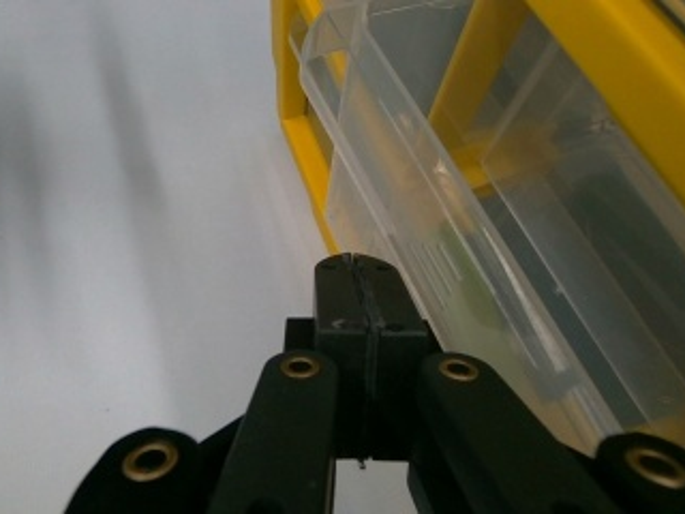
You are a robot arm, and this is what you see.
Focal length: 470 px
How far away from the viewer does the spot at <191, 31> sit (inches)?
Looks like 14.4 inches.
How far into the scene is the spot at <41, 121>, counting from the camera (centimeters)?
Close to 31.1 centimeters.
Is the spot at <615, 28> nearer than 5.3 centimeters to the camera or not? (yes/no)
no
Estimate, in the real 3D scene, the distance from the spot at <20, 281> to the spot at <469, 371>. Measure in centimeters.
Roughly 28.1 centimeters.
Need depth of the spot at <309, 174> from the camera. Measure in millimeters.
It's about 294 millimeters away.
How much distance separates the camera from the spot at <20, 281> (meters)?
Maybe 0.262 meters.
